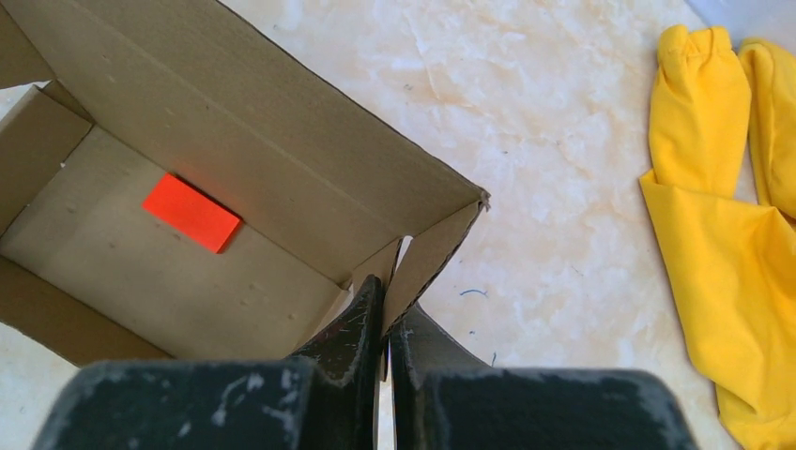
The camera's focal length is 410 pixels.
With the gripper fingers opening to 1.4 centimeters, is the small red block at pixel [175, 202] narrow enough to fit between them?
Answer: nope
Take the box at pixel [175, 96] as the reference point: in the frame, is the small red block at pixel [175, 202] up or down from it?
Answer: down
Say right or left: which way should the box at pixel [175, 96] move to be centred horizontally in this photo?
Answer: right
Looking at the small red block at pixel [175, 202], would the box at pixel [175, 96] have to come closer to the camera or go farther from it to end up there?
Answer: farther
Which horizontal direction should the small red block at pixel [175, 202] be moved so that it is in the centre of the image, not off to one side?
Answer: right
